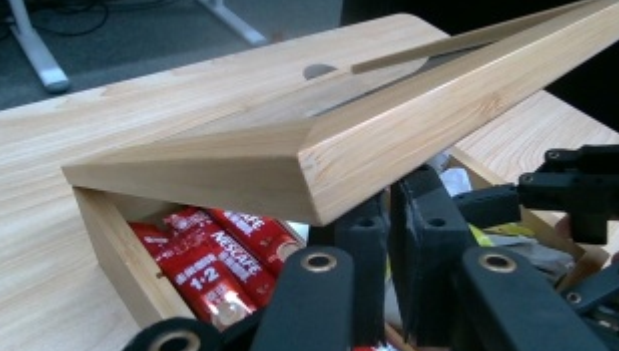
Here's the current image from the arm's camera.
Which of the point at (45, 327) and the raised wooden lid @ (335, 141) is at the front, depth-wise? raised wooden lid @ (335, 141)
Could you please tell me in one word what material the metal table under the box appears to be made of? Wood
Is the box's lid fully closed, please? No, the lid is raised and tilted open.
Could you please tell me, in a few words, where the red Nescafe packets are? Inside the wooden box
